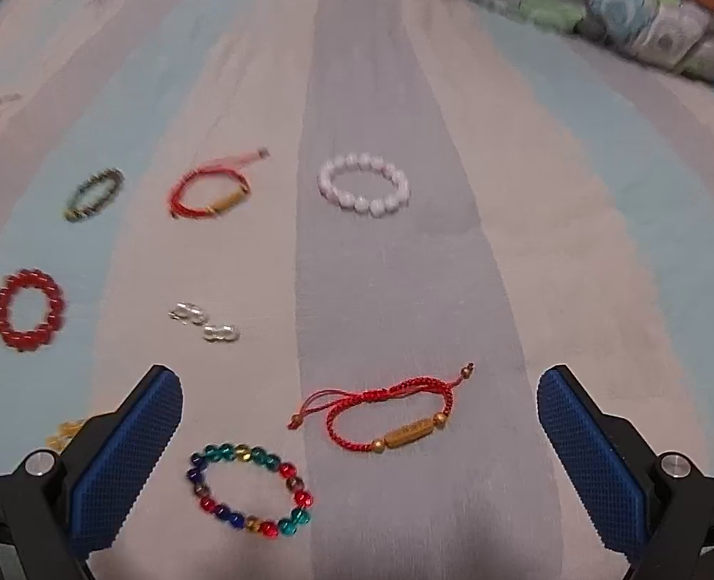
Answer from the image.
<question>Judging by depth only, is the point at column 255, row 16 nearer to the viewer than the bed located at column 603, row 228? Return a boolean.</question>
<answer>False</answer>
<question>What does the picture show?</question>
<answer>Several bracelets and a few small items are spread out on a striped cloth, with a gripper's two blue-padded jaws in the foreground.</answer>
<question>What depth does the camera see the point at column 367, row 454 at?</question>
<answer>24.1 cm.</answer>
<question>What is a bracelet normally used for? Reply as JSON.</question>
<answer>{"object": "bracelet", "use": "worn around the wrist as jewelry"}</answer>
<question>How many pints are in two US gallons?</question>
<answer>There are 16 US pints in two US gallons.</answer>
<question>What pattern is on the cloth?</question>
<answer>It has wide stripes in soft, pale colours.</answer>
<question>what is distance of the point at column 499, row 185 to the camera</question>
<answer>37.0 cm from the camera.</answer>
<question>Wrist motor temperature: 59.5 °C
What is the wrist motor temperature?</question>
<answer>59.5 °C</answer>
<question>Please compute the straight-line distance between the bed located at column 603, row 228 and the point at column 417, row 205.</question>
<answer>roughly 17.1 cm</answer>
